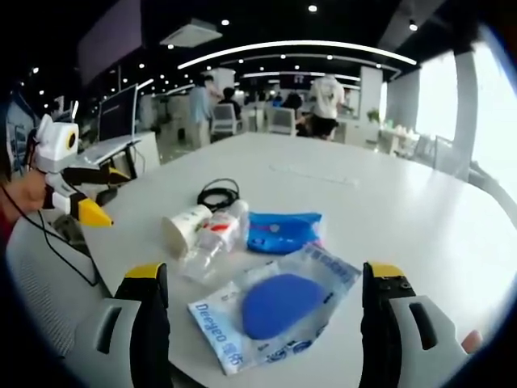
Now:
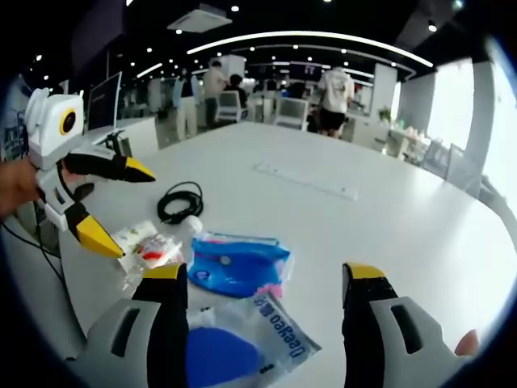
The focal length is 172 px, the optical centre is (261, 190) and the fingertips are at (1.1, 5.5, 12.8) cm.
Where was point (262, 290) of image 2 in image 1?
[308, 244]
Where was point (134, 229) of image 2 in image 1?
[193, 212]
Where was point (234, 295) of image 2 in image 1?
[285, 252]
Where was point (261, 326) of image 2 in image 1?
[314, 266]
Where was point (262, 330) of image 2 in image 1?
[316, 268]
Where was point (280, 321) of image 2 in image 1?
[328, 259]
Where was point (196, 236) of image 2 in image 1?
[250, 212]
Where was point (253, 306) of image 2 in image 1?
[305, 254]
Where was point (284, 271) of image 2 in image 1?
[320, 229]
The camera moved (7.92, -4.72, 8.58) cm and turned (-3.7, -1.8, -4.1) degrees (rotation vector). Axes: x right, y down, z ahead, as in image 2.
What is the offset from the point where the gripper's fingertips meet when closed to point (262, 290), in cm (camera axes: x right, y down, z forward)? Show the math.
Same point in image 1: (308, 244)
Lens distortion: too large to triangulate
Estimated depth ≈ 19.0 cm
Right of the camera ≈ 0.1 cm
Down from the camera ≈ 12.6 cm
From the fingertips = (right, down, depth) - fingertips = (0.1, 12.6, 19.0) - (1.1, 5.5, 12.8) = (-1.0, 7.1, 6.2) cm
Between the fingers? no
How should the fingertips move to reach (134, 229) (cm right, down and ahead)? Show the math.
Same point in image 1: (193, 212)
Lens distortion: too large to triangulate
Estimated depth ≈ 19.9 cm
Right of the camera ≈ -18.9 cm
Down from the camera ≈ 5.9 cm
From the fingertips = (right, down, depth) - fingertips = (-18.9, 5.9, 19.9) - (1.1, 5.5, 12.8) = (-20.0, 0.4, 7.1) cm
Between the fingers? no
